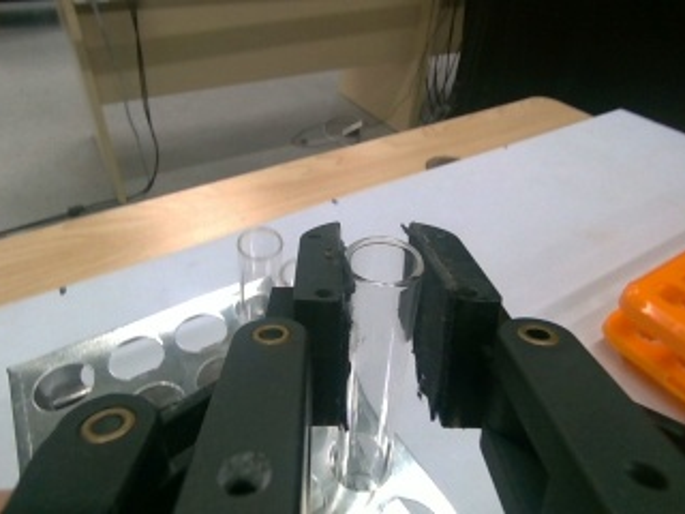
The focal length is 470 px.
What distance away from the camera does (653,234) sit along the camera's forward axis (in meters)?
0.360

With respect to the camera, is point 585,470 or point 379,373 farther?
point 379,373

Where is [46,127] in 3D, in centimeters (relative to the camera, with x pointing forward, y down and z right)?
(193.6, -55.5, -127.1)

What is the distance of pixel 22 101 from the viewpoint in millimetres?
2129

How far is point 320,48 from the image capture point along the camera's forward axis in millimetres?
1549

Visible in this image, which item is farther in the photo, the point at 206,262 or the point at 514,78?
the point at 514,78

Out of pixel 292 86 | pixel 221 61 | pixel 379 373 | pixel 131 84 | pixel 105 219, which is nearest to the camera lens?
pixel 379 373

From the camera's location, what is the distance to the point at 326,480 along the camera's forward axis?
116 mm

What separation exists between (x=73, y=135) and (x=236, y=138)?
684 millimetres

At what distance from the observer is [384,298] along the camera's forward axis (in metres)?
0.086

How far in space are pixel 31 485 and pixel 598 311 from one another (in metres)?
0.313

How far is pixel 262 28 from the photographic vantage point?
1.415 meters

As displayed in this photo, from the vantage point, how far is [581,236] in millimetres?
353

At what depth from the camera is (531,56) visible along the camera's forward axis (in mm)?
1303

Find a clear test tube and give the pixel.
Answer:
(377, 354)

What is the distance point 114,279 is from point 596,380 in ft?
0.941

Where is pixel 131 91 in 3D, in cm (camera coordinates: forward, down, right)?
(131.6, -47.9, -61.0)

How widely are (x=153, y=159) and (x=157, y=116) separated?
399 mm
